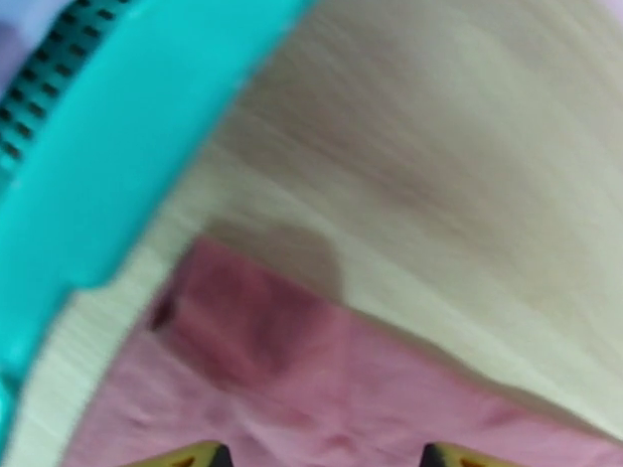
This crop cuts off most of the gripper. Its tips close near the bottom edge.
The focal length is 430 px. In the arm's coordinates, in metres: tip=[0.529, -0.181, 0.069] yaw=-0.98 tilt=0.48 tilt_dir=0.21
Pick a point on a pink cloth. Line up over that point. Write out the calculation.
Pink cloth: pixel (318, 392)
Where the gripper would land: (295, 383)
Offset right in the picture: about 0.009 m
Offset up in the picture: about -0.003 m
Picture right, in the arm's axes = (cos(yaw), sin(yaw)) = (cos(-0.98), sin(-0.98)) = (0.557, -0.830)
Picture up, in the arm's axes = (-sin(yaw), cos(yaw)) = (0.830, 0.557)
Move = offset right * picture right + offset up * picture up = 0.009 * (0.557, -0.830) + (-0.003) * (0.830, 0.557) = (0.003, -0.009) m
Goal = tip + move = (0.529, -0.181) + (0.003, -0.009) = (0.532, -0.190) m
Distance to move = sqrt(0.003^2 + (-0.009)^2) = 0.009 m
Lined up before the move (within 0.02 m)? 0.009 < 0.02, so yes
